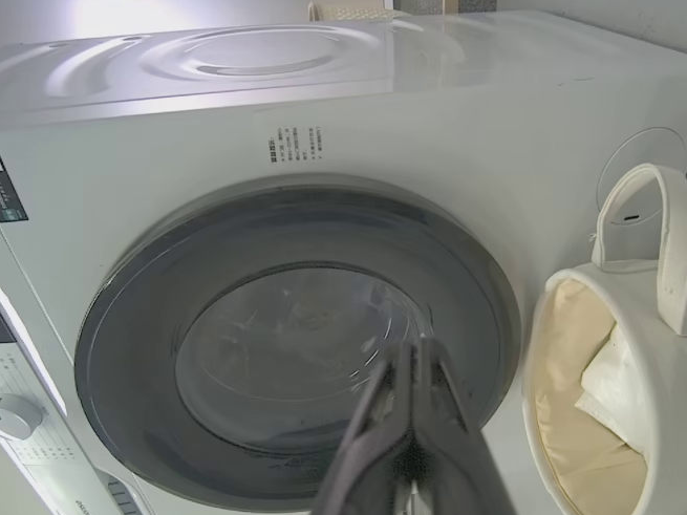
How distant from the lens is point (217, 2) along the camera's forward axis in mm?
1189

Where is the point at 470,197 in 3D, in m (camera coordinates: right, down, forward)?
(0.115, -0.054, 0.460)

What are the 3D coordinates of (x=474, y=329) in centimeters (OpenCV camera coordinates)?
(13.6, 7.6, 52.2)

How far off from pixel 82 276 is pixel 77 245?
2.8 cm

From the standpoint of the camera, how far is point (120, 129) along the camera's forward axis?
411 mm

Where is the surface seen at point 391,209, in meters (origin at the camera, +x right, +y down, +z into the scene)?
(0.042, -0.042, 0.453)

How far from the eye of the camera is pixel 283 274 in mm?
506

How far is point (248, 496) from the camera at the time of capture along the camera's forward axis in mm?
602

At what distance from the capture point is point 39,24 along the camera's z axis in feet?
3.76

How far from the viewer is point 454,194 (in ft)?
1.50

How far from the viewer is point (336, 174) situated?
441mm

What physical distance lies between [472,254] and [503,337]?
112 mm

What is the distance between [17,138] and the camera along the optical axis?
403 millimetres

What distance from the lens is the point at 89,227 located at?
43.9 centimetres

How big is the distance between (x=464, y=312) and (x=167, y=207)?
0.29 metres

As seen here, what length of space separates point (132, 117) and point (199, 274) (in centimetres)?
13.6
